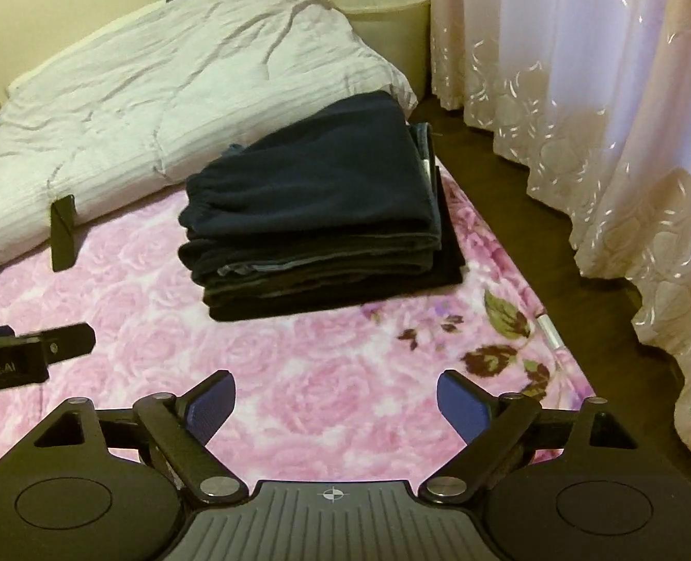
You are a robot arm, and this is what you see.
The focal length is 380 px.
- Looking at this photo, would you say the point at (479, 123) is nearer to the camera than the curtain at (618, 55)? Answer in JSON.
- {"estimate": false}
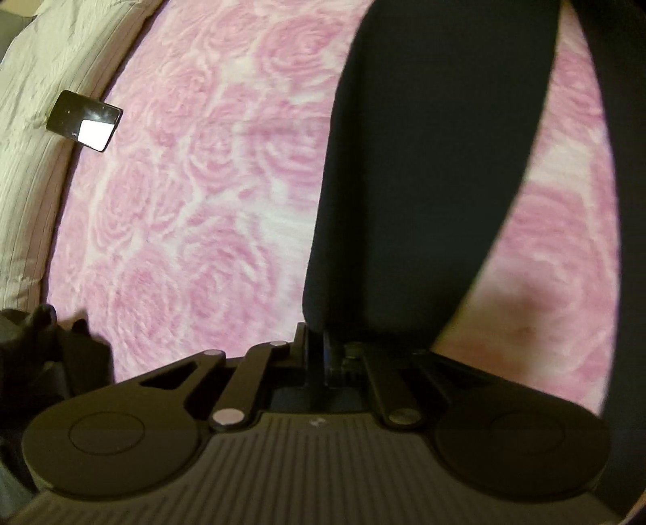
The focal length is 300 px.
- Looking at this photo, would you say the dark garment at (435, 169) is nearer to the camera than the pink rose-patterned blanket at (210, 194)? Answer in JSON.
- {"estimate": true}
